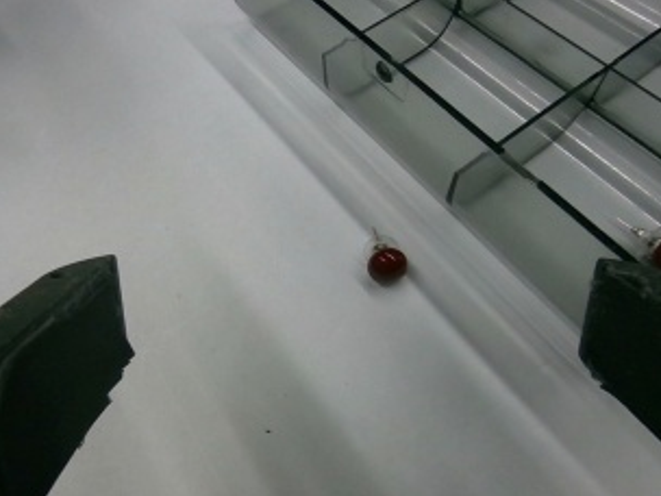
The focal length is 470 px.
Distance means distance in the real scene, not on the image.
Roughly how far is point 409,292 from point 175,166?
0.09 meters

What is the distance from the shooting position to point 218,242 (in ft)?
0.49

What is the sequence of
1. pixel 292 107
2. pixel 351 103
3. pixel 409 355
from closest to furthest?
pixel 409 355 < pixel 351 103 < pixel 292 107

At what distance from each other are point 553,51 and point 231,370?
157mm

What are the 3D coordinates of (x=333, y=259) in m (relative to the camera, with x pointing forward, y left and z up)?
(0.146, -0.001, -0.004)

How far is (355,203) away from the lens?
0.15 metres

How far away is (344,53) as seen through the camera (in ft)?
0.44

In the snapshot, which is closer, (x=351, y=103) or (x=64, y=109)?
(x=351, y=103)

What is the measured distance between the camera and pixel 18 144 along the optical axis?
17.3 cm

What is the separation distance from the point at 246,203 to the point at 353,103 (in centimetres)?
4.8

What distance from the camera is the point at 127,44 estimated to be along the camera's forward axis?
194mm

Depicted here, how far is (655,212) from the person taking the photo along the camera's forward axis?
145mm

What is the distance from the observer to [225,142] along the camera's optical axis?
0.551ft

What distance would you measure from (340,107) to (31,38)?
5.62 inches

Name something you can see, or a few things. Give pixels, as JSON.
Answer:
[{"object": "clear organizer box", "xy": [549, 122]}]

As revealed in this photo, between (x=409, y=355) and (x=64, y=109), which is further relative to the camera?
(x=64, y=109)

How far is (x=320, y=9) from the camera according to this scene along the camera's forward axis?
13.0 centimetres

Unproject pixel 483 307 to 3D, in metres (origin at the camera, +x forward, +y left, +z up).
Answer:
(0.136, -0.044, -0.017)
